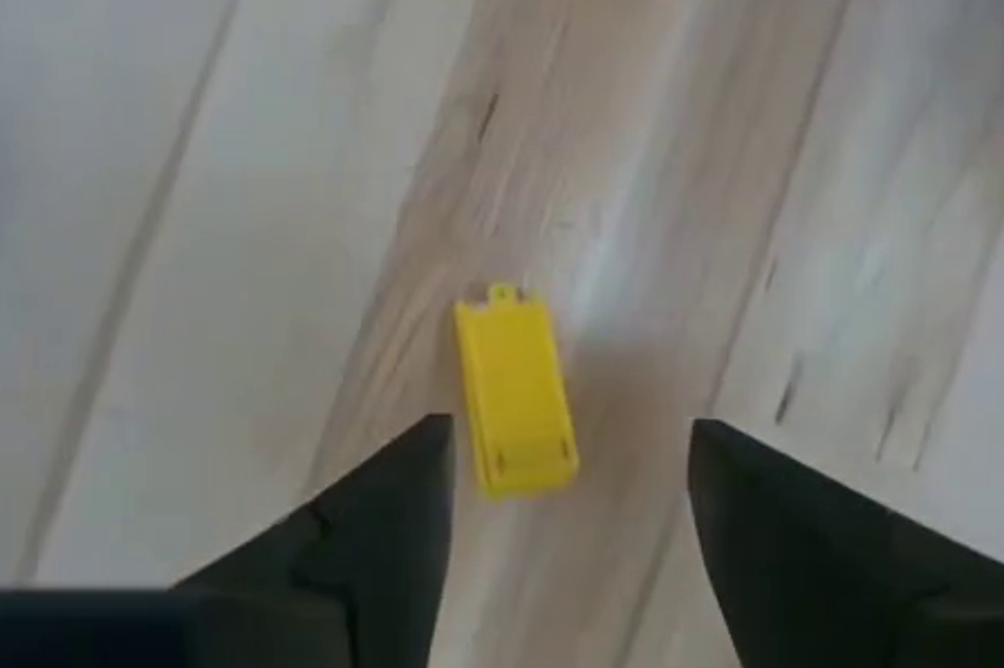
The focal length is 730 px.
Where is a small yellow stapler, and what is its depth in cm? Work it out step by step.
Location: (514, 391)
Edges: (465, 397), (563, 382)
Size in the image = √((563 − 465)² + (397 − 382)²) = 99 px
Actual size ≈ 1.8 cm
Distance = focal length × actual size / size in the image = 730 × 1.8 / 99 = 13.3 cm
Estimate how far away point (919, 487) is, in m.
0.17
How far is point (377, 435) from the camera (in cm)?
15.0
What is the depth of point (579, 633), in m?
0.16
